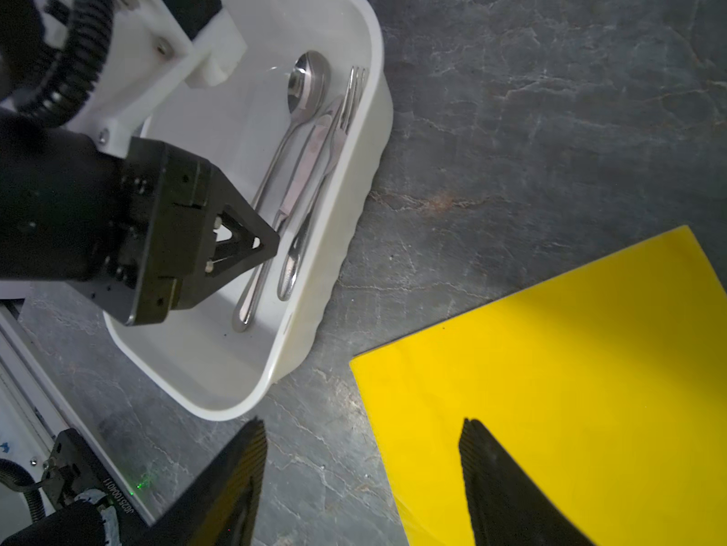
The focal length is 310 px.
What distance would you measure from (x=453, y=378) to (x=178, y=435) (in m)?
0.250

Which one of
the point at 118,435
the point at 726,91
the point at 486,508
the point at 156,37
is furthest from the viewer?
the point at 118,435

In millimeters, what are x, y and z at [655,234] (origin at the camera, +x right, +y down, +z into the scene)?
(154, -19, 162)

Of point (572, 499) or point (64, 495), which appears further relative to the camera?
point (64, 495)

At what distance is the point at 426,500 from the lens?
0.197 metres

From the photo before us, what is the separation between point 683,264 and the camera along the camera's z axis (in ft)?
0.513

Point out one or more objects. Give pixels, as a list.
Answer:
- white oblong plastic tray (328,265)

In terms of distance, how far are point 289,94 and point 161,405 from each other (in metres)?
0.283

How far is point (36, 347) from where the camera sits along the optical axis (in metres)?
0.371

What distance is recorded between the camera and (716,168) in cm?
15.3

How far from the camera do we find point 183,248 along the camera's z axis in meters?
0.123

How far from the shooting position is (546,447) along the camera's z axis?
0.574 ft

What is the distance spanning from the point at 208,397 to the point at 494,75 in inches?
10.32

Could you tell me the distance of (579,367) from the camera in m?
0.171

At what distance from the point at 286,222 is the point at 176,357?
0.120m

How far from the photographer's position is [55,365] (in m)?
0.356

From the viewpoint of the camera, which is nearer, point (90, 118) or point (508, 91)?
point (90, 118)

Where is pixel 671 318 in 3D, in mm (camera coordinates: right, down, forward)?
(157, 21, 157)
